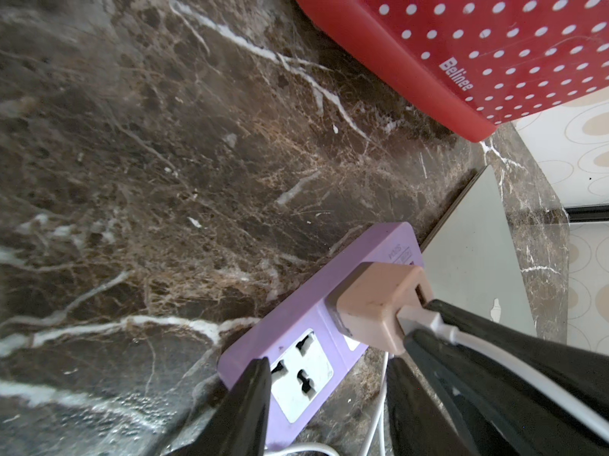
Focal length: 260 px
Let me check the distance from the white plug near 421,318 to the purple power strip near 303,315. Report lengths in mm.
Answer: About 65mm, straight-line.
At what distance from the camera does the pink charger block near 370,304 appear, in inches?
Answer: 5in from the camera.
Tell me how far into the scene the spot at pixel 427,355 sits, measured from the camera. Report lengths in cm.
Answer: Somewhere near 10cm.
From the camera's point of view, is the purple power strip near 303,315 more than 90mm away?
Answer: yep
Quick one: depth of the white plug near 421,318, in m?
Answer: The depth is 0.10m.
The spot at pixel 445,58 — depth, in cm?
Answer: Approximately 18cm.
